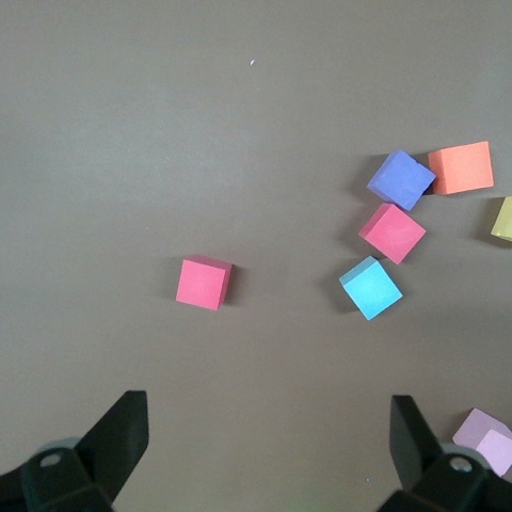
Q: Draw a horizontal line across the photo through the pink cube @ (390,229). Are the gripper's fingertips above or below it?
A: below
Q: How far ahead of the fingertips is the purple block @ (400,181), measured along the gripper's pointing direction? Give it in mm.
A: 395 millimeters
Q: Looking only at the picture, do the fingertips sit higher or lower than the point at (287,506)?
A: higher
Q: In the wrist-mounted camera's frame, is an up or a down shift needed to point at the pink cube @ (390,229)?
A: up
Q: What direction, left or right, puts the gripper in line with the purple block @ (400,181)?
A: right
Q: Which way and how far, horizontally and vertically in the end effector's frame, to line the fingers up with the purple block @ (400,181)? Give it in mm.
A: 148 millimeters right; 132 millimeters up
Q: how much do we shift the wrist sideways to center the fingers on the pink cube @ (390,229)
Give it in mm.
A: 137 millimeters right
